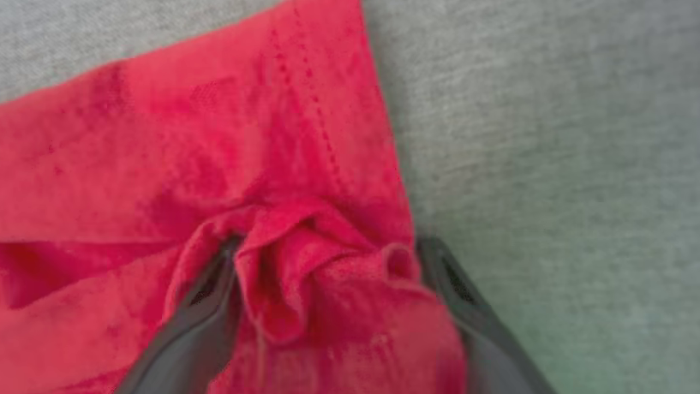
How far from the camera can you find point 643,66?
0.277 ft

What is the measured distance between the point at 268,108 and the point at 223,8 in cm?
2.9

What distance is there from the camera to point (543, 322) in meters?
0.09

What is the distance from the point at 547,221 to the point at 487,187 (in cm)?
1.4

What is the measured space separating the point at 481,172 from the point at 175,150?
68 mm

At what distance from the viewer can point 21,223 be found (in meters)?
0.10

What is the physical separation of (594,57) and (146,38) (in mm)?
99

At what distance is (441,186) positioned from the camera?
92mm

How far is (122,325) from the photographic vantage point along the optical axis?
10.1 cm

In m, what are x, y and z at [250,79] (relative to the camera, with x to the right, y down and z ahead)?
(-0.021, -0.025, 0.088)

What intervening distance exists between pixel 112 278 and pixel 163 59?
56 mm

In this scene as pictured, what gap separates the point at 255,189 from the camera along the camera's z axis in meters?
0.09

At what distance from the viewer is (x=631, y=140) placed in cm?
8.5

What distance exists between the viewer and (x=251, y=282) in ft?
0.29

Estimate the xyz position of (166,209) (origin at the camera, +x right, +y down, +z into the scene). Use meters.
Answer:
(-0.043, 0.003, 0.097)

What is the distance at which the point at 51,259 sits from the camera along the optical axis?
0.349 feet

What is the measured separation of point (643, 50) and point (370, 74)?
52mm

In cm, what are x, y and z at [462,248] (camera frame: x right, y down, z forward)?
(2.4, 1.1, 9.2)
